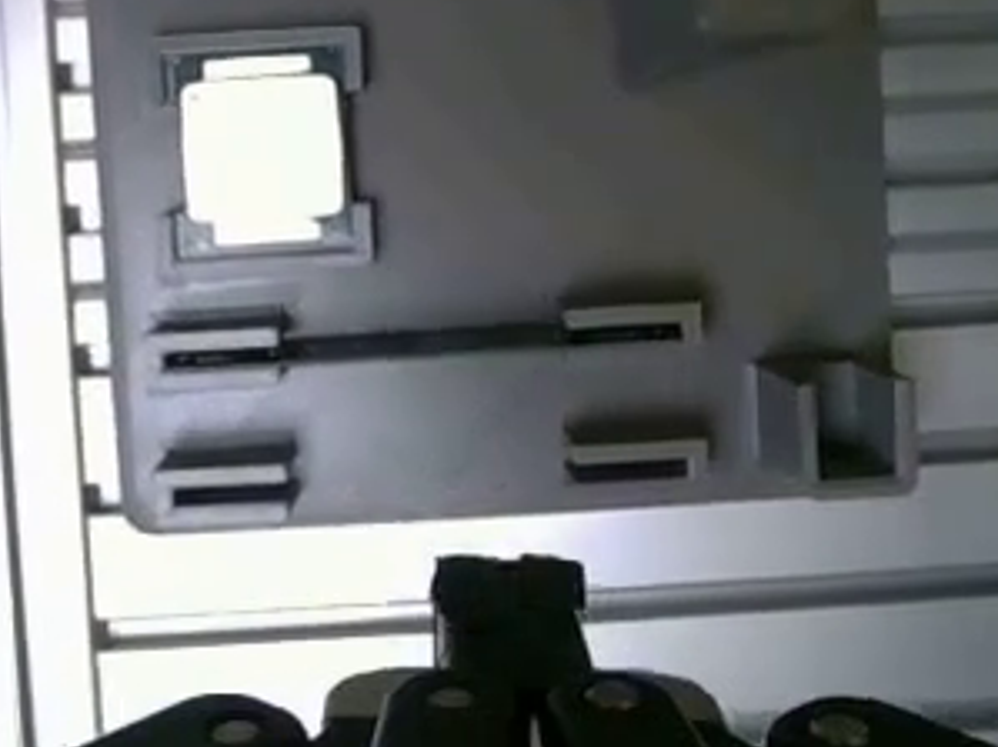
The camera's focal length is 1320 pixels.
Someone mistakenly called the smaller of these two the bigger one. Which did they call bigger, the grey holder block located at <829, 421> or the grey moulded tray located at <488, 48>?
the grey holder block
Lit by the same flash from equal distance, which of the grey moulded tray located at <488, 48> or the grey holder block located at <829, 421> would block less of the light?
the grey holder block
